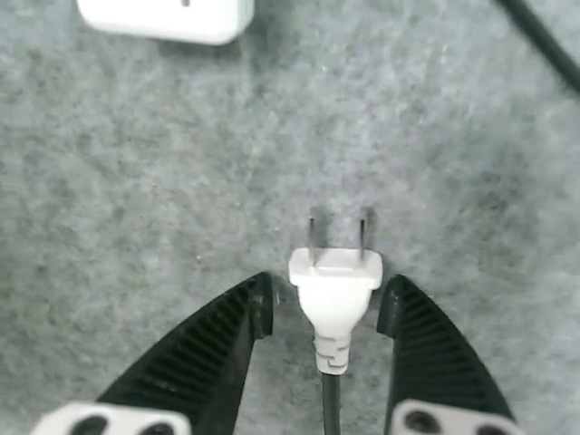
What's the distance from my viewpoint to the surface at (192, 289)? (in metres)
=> The depth is 0.123 m.
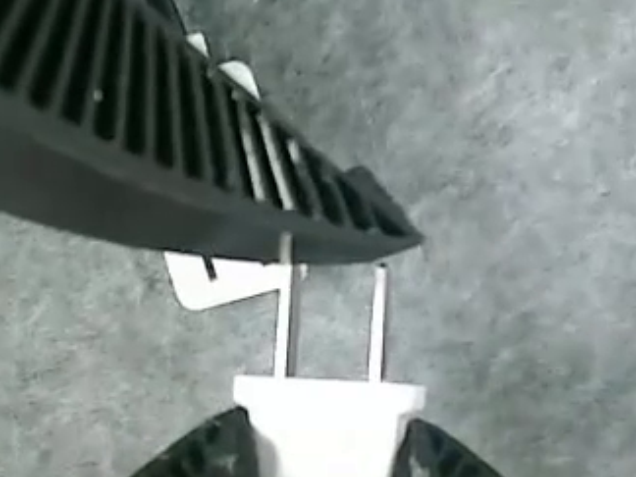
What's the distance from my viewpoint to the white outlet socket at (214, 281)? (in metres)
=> The depth is 0.196 m.
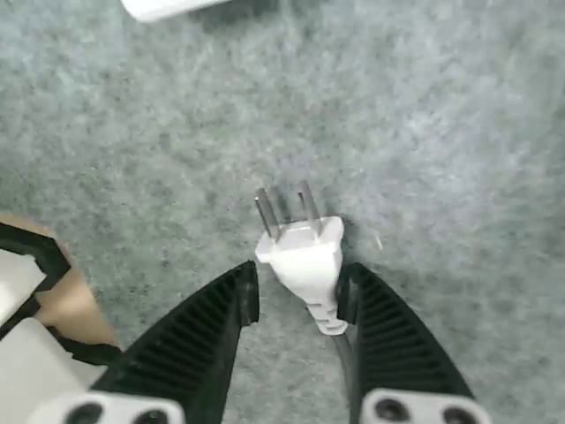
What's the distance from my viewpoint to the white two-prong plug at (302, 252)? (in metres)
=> The depth is 0.107 m.
